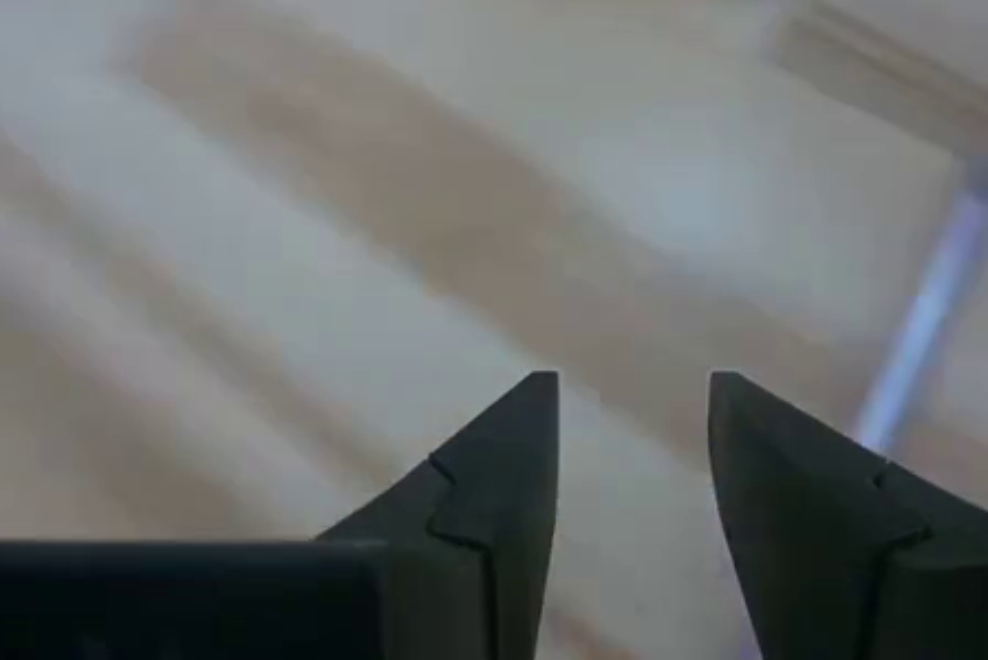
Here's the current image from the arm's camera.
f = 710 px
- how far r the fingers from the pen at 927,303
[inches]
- 3.3 in.
